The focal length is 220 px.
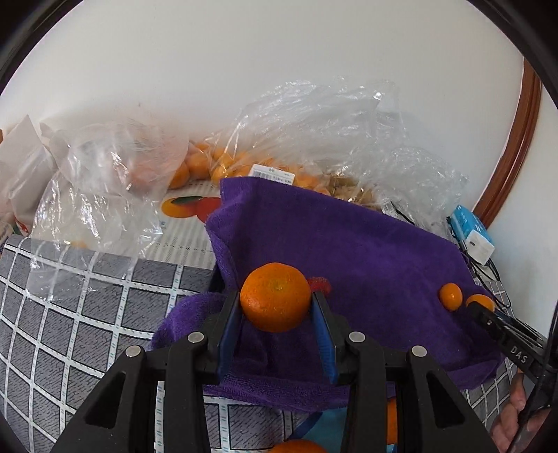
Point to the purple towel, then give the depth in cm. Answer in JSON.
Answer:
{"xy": [366, 251], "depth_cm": 23.8}

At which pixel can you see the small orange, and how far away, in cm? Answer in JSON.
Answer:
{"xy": [450, 296], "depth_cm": 18.7}

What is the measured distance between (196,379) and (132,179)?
0.197 m

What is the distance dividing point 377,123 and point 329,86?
0.411ft

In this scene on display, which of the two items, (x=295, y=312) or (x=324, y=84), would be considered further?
(x=324, y=84)

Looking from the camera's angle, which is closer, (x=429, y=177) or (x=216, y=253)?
(x=216, y=253)

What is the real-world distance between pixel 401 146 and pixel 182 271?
1.194 feet

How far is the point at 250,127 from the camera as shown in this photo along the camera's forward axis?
0.260 m

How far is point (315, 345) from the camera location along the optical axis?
14.4cm

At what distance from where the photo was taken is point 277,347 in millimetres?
137

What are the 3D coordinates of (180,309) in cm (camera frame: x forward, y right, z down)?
(11.3, -5.6, 4.0)

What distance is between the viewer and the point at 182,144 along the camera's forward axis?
9.18 inches

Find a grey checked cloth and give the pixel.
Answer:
(69, 306)

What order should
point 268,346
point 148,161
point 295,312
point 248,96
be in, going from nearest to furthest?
point 295,312 < point 268,346 < point 148,161 < point 248,96

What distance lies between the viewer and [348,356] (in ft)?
0.221

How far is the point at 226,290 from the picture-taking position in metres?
0.139

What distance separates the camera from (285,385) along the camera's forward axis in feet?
0.310

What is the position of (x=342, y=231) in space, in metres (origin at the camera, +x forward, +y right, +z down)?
(0.245, 0.080, -0.012)

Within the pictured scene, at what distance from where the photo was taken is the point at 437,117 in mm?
279

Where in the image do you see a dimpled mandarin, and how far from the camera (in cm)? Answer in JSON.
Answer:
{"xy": [275, 297], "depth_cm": 10.2}
